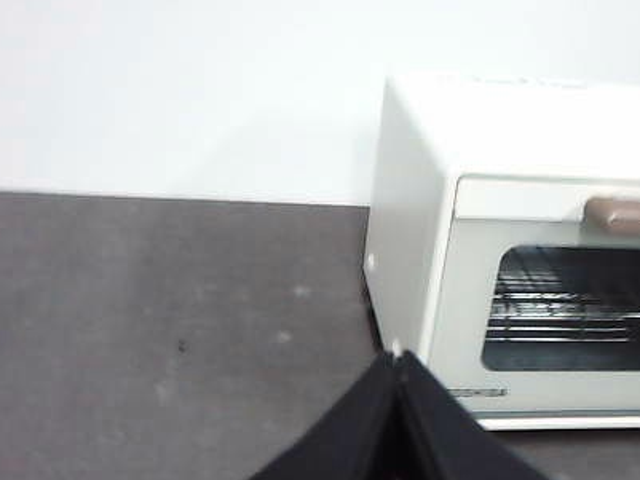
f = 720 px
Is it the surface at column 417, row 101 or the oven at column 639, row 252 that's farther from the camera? The surface at column 417, row 101.
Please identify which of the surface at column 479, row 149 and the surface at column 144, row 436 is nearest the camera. The surface at column 479, row 149.
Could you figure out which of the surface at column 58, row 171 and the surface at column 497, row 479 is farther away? The surface at column 58, row 171.
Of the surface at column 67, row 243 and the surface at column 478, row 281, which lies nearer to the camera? The surface at column 478, row 281.
